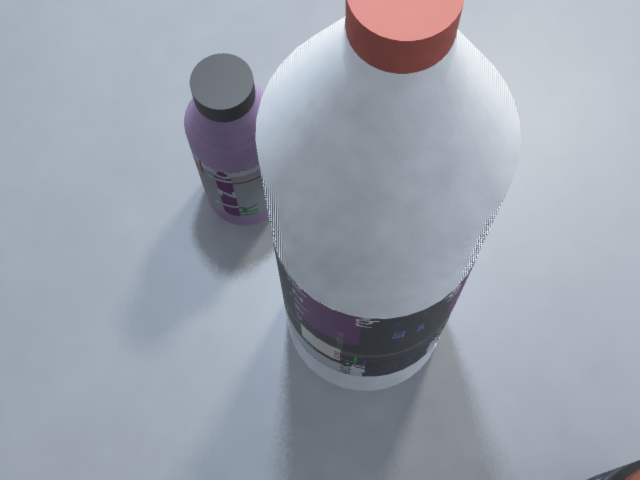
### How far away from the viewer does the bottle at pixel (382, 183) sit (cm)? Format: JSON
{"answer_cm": 26.9}

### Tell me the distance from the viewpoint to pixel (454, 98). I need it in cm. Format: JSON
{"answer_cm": 25.7}

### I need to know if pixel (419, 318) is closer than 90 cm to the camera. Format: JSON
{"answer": true}

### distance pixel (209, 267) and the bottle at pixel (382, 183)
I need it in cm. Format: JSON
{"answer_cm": 27.8}

